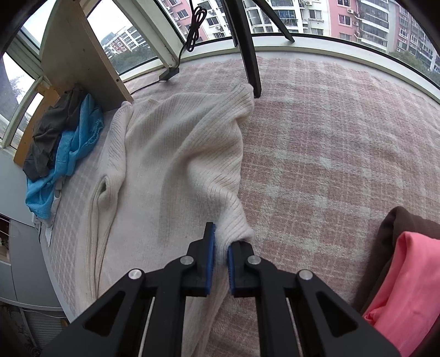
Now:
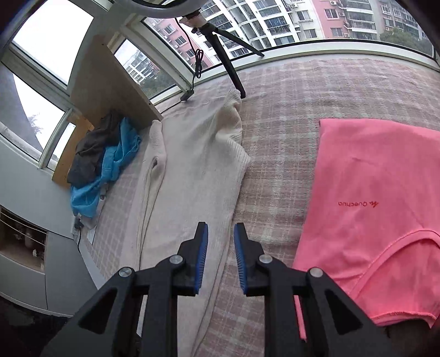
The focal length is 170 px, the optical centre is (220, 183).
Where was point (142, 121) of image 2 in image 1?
[109, 101]
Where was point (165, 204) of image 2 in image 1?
[118, 249]
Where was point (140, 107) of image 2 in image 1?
[107, 84]
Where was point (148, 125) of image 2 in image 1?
[115, 108]
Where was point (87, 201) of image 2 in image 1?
[41, 199]
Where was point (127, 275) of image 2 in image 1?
on the gripper
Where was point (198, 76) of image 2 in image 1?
[190, 49]
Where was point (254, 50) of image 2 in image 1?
[284, 31]
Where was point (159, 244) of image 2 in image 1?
hidden
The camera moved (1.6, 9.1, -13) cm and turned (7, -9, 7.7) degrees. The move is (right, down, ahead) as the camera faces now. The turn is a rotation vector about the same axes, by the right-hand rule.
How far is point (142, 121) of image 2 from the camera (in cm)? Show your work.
Match in image 1: (109, 101)
Lens distortion: too large to triangulate
Depth ~ 55.7 cm
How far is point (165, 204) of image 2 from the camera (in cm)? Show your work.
Match in image 1: (118, 249)
Lens distortion: too large to triangulate
Depth ~ 32.8 cm
